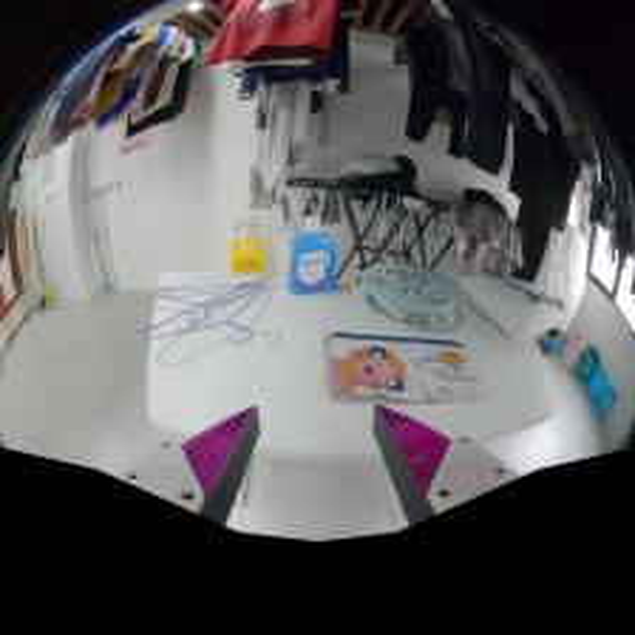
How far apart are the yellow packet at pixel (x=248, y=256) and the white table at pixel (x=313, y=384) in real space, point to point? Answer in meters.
1.372 meters
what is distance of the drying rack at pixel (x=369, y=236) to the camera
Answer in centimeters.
174.5 centimeters
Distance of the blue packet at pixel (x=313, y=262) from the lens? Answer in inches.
27.8 inches
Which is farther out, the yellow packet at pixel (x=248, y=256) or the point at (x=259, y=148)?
the yellow packet at pixel (x=248, y=256)
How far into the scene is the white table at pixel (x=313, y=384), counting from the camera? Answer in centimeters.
44.9 centimeters
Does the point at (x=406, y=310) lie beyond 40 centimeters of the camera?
yep
